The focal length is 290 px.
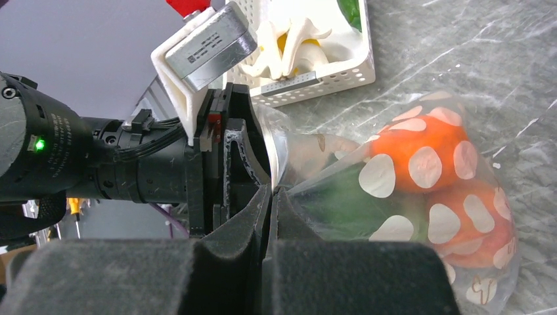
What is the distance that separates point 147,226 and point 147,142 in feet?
1.45

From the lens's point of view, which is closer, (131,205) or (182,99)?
(182,99)

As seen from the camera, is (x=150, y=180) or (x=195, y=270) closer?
(x=195, y=270)

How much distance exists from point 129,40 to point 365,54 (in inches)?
18.67

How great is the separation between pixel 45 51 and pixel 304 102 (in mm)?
457

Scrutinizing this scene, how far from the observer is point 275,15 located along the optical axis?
50.2cm

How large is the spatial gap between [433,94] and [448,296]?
0.38 metres

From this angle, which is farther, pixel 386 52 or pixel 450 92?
pixel 386 52

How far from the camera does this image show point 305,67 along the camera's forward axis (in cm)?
36.5

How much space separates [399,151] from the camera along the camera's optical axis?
216 millimetres

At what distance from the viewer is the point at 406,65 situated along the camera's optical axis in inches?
14.79

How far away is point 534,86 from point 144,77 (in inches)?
26.37

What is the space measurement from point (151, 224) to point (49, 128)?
46.3cm

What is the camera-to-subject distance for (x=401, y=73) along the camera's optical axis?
377 millimetres

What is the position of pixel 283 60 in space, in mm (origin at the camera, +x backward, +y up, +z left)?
(-351, 118, 0)

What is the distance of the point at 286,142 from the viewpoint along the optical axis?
0.530 feet

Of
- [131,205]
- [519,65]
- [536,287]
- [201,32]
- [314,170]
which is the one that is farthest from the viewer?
[131,205]

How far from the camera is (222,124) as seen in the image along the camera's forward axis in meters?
0.18

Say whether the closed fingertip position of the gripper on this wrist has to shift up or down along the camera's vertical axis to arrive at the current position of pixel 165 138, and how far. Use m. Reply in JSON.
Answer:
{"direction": "up", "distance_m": 0.030}

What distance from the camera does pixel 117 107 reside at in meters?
0.64

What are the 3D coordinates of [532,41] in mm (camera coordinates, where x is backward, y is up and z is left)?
(-313, 127, -277)

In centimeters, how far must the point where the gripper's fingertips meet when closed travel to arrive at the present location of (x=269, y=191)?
1.7

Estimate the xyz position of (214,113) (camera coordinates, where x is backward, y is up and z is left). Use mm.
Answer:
(-175, 26, 42)

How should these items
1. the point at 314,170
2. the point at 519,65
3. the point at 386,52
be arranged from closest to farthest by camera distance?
the point at 314,170, the point at 519,65, the point at 386,52

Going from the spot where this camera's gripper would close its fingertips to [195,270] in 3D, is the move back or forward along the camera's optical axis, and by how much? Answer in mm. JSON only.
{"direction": "back", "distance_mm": 115}

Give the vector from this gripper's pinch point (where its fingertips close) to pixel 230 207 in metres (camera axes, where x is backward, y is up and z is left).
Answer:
(-0.033, -0.014, 0.028)

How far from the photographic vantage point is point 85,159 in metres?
0.17
